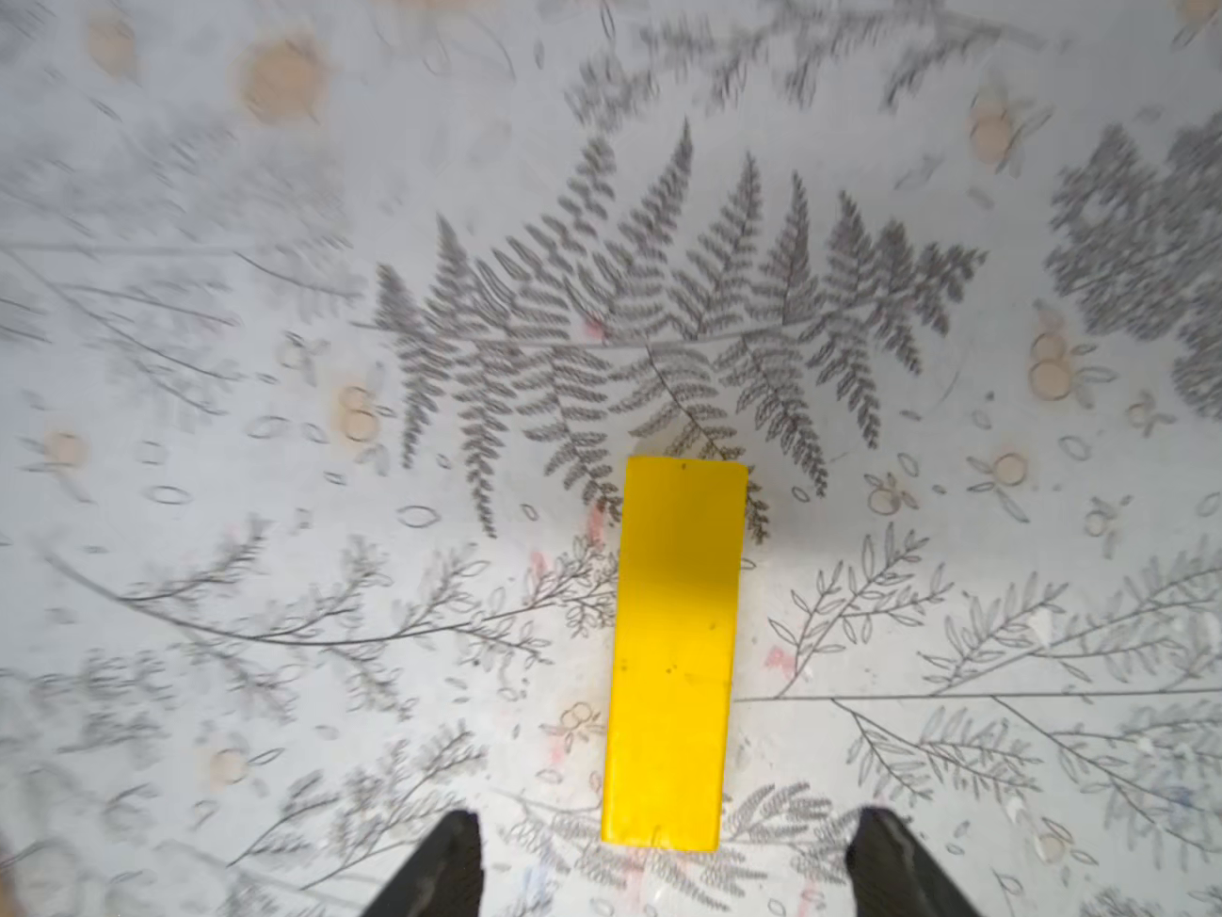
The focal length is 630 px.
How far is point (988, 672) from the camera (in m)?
0.169
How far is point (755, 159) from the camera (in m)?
0.163
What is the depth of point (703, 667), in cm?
15.5
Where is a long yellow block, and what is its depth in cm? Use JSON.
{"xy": [686, 497], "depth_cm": 15.2}
